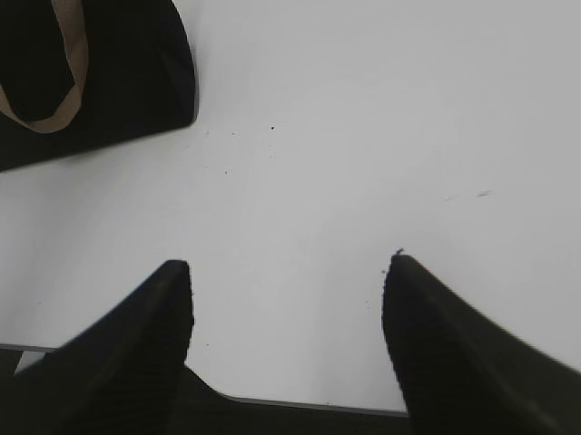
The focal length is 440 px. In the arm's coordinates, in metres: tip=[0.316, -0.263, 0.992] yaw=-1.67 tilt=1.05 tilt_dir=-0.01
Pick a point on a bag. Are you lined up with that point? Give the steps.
Bag: at (127, 82)
Where the gripper would land if lowered vertically: (332, 425)
Gap right in the image: about -0.180 m
Gap up in the image: about 0.311 m
Image right, in the arm's axes = (cos(yaw), sin(yaw)) = (cos(-1.67), sin(-1.67)) = (-0.099, -0.995)
Image up, in the arm's axes = (-sin(yaw), cos(yaw)) = (0.995, -0.099)
Move = gap right * image right + gap up * image up = -0.180 * (-0.099, -0.995) + 0.311 * (0.995, -0.099) = (0.327, 0.148) m
Goal = tip + move = (0.316, -0.263) + (0.327, 0.148) = (0.643, -0.115) m
Distance to move = sqrt(0.327^2 + 0.148^2) = 0.359 m
Lined up (within 0.02 m)? 0.359 >= 0.02, so no
